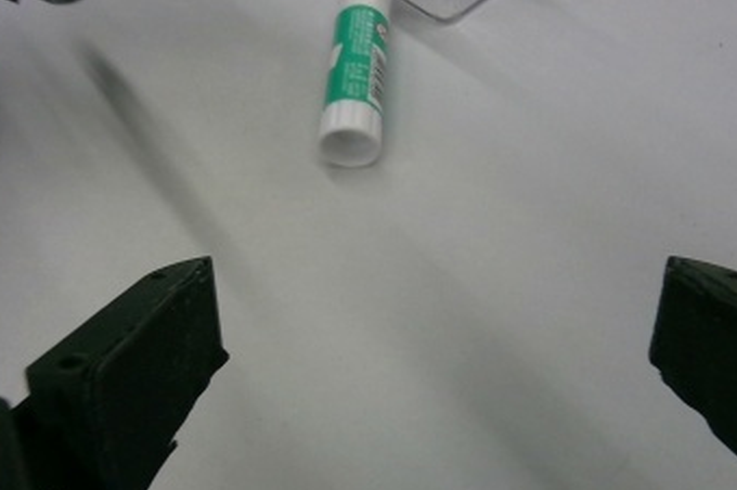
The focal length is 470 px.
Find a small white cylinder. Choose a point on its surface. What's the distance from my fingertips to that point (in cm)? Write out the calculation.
Where the fingertips would meet: pixel (428, 269), depth ≈ 11.2 cm
Small white cylinder: pixel (352, 113), depth ≈ 18.3 cm
Ahead = object depth − fingertip depth = 18.3 − 11.2 = 7.1 cm
Right of the fingertips ≈ -2.4 cm
Down from the fingertips ≈ -5.6 cm
Total distance = √(ahead² + right² + down²) = √(7.1² + (-2.4)² + (-5.6)²) = 9.4 cm
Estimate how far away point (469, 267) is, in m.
0.175
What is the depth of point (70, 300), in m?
0.185
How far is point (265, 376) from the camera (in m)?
0.163
